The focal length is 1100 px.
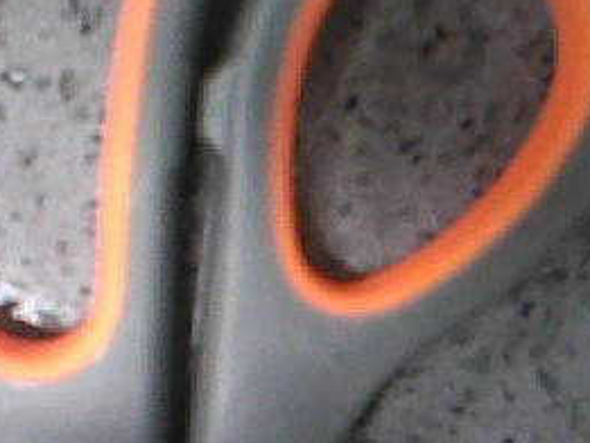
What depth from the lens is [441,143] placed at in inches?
4.64

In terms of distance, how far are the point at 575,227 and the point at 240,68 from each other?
4.1 cm

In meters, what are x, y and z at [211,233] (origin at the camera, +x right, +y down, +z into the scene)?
(-0.008, 0.001, 0.108)

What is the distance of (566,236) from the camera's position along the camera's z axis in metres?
0.121

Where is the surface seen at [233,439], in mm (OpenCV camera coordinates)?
(-6, 21, 106)

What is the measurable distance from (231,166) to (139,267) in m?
0.013

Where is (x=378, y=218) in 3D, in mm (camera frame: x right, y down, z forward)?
(9, 0, 117)

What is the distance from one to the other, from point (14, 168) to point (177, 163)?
0.020 metres

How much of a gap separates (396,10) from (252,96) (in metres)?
0.021

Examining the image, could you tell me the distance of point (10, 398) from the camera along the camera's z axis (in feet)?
0.339

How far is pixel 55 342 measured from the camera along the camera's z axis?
10.6 centimetres

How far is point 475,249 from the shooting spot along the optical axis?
0.109m

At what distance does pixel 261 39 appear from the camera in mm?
105

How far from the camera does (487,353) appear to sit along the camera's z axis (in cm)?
12.2

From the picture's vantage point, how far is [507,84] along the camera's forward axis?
11.8cm

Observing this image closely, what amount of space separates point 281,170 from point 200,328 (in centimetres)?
1.8

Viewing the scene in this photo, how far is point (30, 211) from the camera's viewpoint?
114 mm

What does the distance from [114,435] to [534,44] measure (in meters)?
0.058
